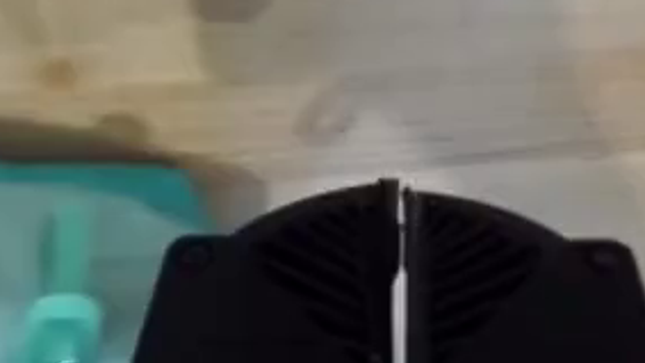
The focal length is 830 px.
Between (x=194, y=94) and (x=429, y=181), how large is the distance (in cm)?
9.6

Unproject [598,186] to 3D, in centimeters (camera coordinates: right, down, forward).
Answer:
(11.2, 0.2, 33.2)

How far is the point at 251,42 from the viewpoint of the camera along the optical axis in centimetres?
27.3

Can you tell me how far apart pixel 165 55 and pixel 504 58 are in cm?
11.6

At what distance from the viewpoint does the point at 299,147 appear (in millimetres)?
302

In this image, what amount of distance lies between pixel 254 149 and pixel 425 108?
63 millimetres

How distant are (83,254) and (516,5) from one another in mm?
158

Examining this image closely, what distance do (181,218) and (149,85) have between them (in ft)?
0.15

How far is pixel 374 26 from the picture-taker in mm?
275

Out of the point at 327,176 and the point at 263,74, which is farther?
the point at 327,176

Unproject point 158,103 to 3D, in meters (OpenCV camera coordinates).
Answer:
(-0.054, -0.026, 0.284)

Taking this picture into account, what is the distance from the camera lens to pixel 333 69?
11.15 inches

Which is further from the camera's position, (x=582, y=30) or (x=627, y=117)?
(x=627, y=117)

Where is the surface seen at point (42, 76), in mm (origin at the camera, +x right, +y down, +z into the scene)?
(-89, -34, 272)

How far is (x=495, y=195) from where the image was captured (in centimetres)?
32.8

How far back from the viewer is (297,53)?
27.8 cm

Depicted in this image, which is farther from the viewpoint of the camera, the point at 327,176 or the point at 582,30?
the point at 327,176

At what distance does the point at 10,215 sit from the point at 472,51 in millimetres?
156

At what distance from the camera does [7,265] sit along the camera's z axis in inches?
9.35

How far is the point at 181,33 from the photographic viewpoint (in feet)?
0.88

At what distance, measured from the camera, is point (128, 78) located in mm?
276
